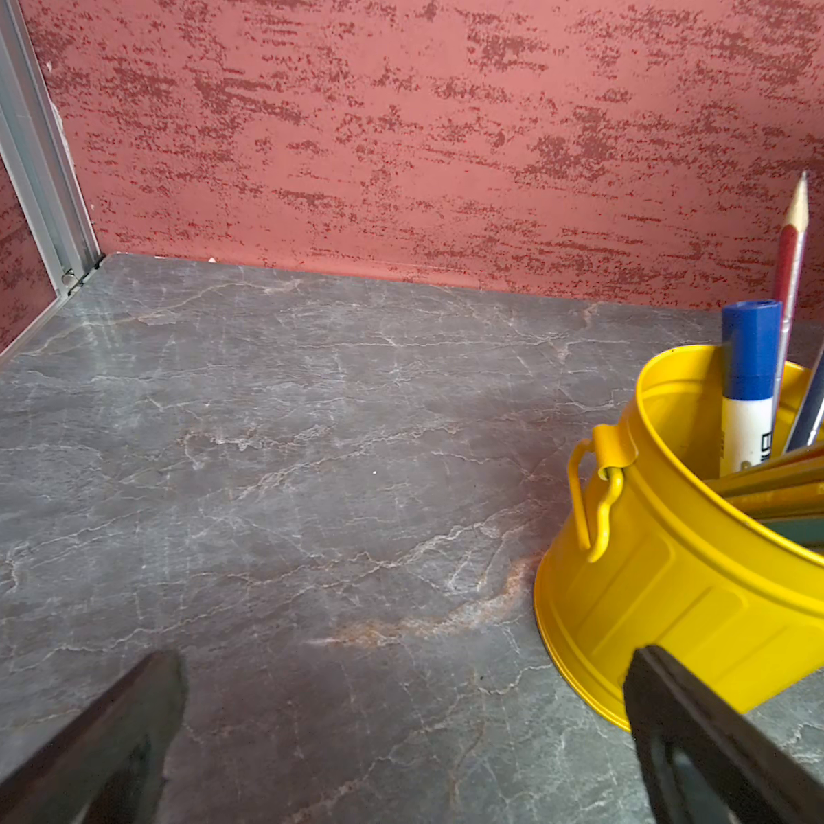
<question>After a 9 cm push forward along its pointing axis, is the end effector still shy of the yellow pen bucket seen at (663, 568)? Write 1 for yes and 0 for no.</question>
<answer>0</answer>
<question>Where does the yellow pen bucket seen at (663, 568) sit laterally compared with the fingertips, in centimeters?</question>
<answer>right by 7.7</answer>
